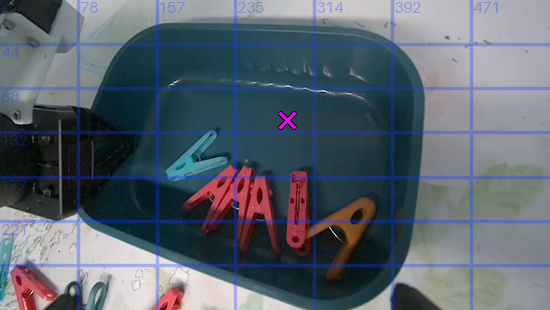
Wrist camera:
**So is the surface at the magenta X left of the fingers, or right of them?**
right

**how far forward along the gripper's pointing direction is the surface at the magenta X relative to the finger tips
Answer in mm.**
188

